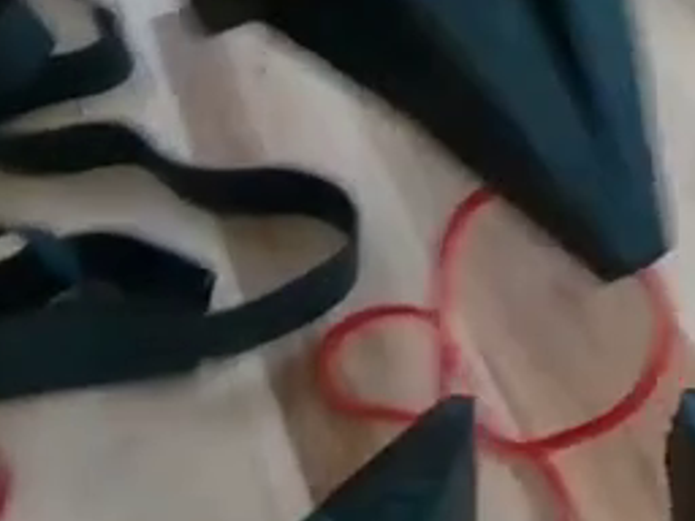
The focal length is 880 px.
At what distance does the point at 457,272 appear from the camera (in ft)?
0.675

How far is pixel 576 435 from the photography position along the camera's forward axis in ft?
0.574

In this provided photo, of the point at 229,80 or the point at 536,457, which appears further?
the point at 229,80

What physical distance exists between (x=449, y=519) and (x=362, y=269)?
0.449 ft

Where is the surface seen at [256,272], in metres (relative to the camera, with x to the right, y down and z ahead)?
(-0.020, 0.003, 0.214)

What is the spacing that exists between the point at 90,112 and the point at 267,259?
75mm

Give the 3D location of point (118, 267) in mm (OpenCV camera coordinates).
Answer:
(-49, 2, 206)

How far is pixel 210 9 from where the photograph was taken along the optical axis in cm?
13.7

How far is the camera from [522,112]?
0.117 meters

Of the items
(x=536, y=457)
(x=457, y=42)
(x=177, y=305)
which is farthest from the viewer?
(x=177, y=305)

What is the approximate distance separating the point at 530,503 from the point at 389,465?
96 mm

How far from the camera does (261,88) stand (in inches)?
10.09

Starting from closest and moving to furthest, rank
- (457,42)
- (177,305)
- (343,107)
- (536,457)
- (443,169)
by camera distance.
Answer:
(457,42) < (536,457) < (177,305) < (443,169) < (343,107)

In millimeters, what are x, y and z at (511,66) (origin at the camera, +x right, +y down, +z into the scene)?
(22, -26, 116)

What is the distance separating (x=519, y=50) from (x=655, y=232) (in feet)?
0.108

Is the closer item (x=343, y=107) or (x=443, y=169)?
(x=443, y=169)

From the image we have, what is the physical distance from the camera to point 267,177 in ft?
0.722

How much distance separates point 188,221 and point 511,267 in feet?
0.265

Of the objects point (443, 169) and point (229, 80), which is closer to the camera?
point (443, 169)

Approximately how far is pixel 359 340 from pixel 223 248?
0.044 metres

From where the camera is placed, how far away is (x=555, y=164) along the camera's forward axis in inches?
4.66

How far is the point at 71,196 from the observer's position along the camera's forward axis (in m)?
0.236

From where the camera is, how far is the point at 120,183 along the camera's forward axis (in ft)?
0.778
